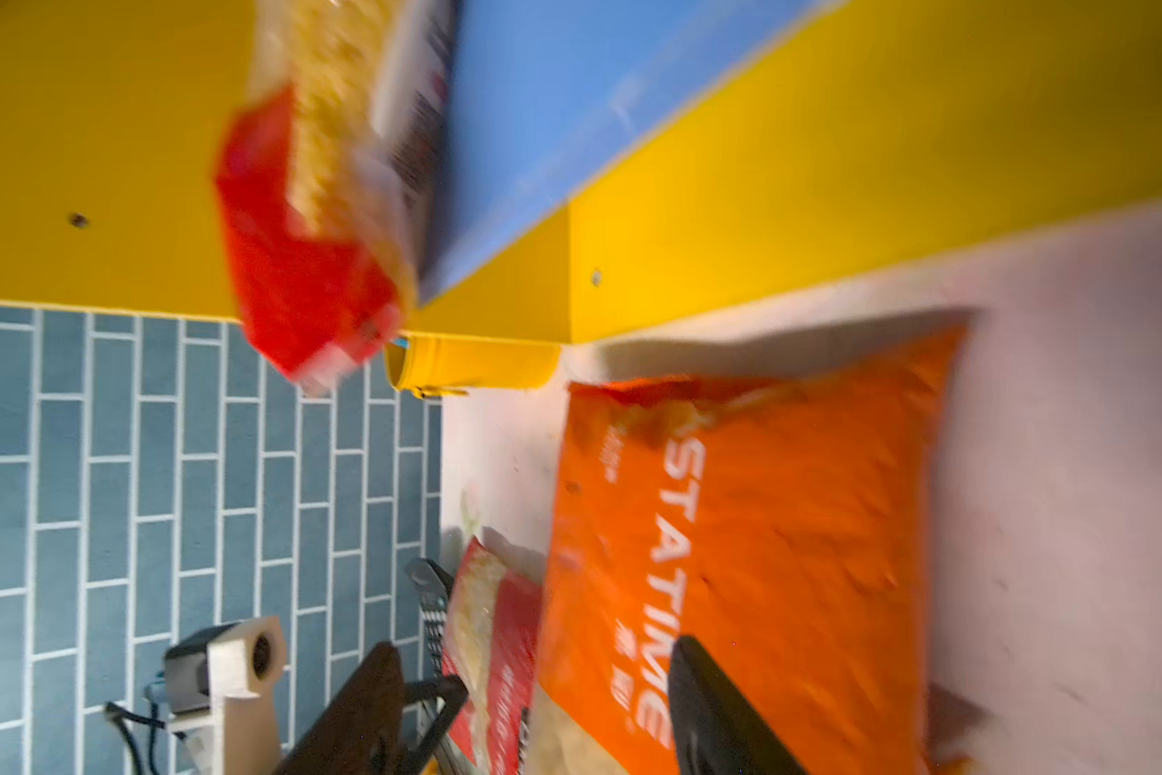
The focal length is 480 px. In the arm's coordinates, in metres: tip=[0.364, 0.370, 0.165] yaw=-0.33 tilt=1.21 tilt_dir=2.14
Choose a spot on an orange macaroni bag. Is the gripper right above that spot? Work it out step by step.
Orange macaroni bag: at (737, 519)
Spot straight below the gripper: (815, 600)
Error right in the picture ≈ -0.024 m
Error up in the picture ≈ 0.019 m
Picture right, in the arm's axes = (cos(yaw), sin(yaw)) = (cos(-0.33), sin(-0.33)) = (0.946, -0.324)
Picture up, in the arm's axes = (-sin(yaw), cos(yaw)) = (0.324, 0.946)
Move = error right × picture right + error up × picture up = -0.024 × (0.946, -0.324) + 0.019 × (0.324, 0.946) = (-0.017, 0.026) m
Target = tip + move = (0.364, 0.370) + (-0.017, 0.026) = (0.347, 0.396) m
Distance to move = √((-0.017)² + 0.026²) = 0.031 m
Lined up (within 0.02 m)? 0.031 ≥ 0.02, so no
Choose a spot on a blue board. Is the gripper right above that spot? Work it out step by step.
Blue board: at (597, 34)
Spot straight below the gripper: (815, 600)
Error right in the picture ≈ 0.030 m (measured in the arm's xy plane; from this camera angle, the point appears left of the landing spot)
Error up in the picture ≈ 0.106 m
Picture right, in the arm's axes = (cos(yaw), sin(yaw)) = (cos(-0.33), sin(-0.33)) = (0.946, -0.324)
Picture up, in the arm's axes = (-sin(yaw), cos(yaw)) = (0.324, 0.946)
Move = error right × picture right + error up × picture up = 0.030 × (0.946, -0.324) + 0.106 × (0.324, 0.946) = (0.063, 0.091) m
Target = tip + move = (0.364, 0.370) + (0.063, 0.091) = (0.427, 0.461) m
Distance to move = √(0.063² + 0.091²) = 0.111 m
Lined up (within 0.02 m)? 0.111 ≥ 0.02, so no
